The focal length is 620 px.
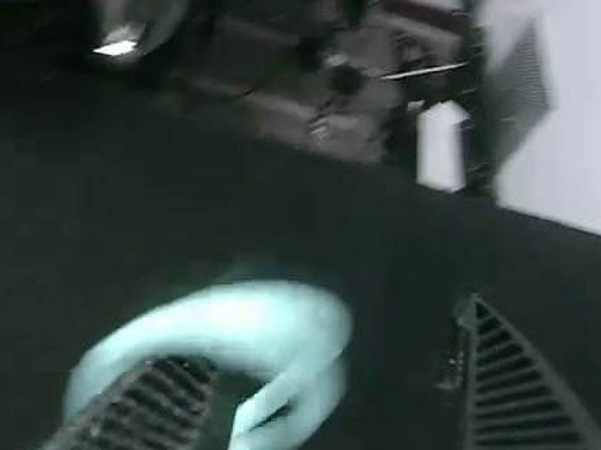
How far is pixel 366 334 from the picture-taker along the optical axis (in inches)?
15.60

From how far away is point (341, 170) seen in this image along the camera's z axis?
1.500 ft

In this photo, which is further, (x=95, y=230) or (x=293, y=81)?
(x=293, y=81)

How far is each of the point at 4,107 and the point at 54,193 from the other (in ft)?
0.259

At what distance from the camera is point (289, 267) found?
0.411 m

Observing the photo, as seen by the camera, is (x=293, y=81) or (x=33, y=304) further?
(x=293, y=81)

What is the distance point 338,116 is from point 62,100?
0.993 metres

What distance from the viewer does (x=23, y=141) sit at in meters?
0.425

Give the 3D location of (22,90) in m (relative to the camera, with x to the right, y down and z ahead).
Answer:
(-0.194, -0.094, 0.445)

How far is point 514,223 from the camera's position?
462 millimetres

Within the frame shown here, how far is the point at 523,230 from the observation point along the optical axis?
1.513 feet

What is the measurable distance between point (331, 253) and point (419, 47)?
1257 millimetres

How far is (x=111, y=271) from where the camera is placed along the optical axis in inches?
15.32

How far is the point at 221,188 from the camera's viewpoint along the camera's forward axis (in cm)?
43.2

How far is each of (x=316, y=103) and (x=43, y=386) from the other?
113.0 cm

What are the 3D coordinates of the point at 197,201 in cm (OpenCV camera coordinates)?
(-7.0, -1.6, 42.4)

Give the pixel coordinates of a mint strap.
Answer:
(226,334)

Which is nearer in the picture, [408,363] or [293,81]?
[408,363]
